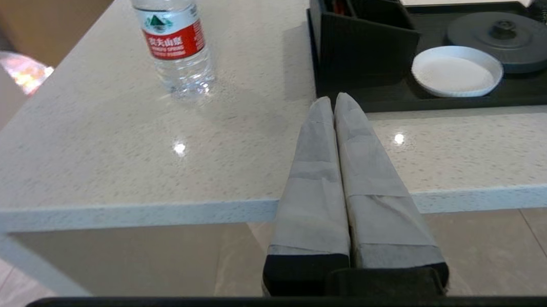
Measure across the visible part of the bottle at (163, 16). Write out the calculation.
True size ≈ 5.3 cm
Opposite edges: (139, 23), (196, 8)
Apparent size = √((196 - 139)² + (23 - 8)²) = 59 px
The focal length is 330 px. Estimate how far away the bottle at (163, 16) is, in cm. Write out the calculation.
Distance = focal length · true size / apparent size = 330 · 5.3 / 59 = 29.6 cm
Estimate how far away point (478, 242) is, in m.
1.194
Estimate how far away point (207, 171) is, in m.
0.329
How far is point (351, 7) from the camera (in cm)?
38.6
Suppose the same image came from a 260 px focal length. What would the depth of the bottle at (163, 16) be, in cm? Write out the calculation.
Distance = focal length · true size / apparent size = 260 · 5.3 / 59 = 23.4 cm
